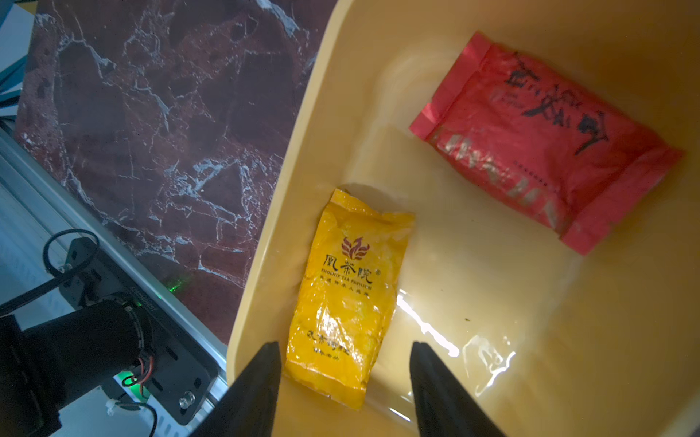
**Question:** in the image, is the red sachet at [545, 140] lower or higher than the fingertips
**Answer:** higher

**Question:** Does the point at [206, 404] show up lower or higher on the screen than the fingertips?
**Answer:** lower

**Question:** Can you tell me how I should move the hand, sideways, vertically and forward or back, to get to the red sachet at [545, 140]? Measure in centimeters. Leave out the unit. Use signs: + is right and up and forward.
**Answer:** [8.7, 6.7, 4.7]

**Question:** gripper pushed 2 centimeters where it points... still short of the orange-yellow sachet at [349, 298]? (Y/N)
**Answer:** Y

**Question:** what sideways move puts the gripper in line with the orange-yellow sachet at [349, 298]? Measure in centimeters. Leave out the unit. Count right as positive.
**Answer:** 0.2

